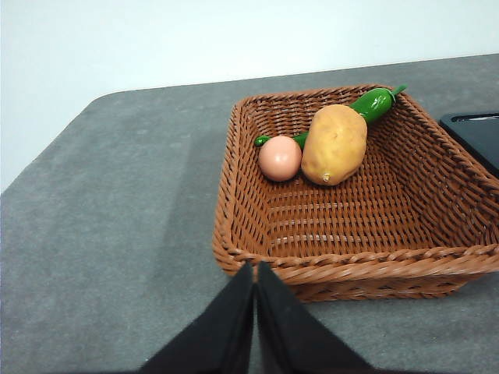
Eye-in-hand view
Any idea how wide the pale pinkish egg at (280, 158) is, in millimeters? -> Around 42 millimeters, I'd say.
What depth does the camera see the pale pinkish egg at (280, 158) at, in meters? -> Looks like 0.337 meters.
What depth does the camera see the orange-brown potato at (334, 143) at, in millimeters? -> It's 311 millimeters away.
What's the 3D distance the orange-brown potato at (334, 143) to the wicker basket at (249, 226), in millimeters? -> About 108 millimeters.
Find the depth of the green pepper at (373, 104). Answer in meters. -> The camera is 0.389 meters from the green pepper at (373, 104).
